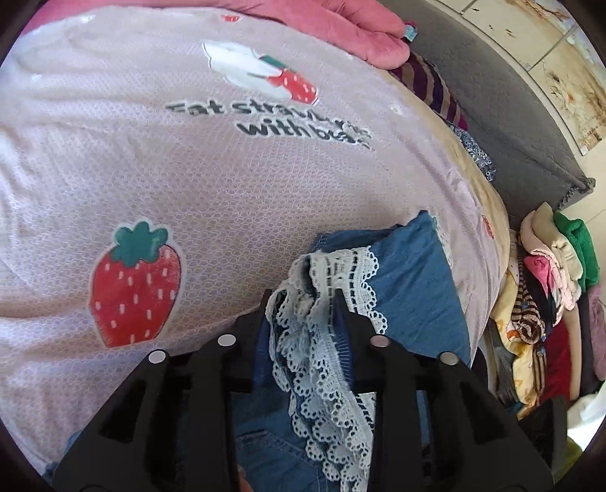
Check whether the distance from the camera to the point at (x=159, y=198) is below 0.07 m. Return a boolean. False
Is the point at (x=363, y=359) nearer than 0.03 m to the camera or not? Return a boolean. False
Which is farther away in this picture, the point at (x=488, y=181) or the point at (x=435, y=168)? The point at (x=488, y=181).
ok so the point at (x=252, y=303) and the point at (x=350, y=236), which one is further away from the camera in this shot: The point at (x=350, y=236).
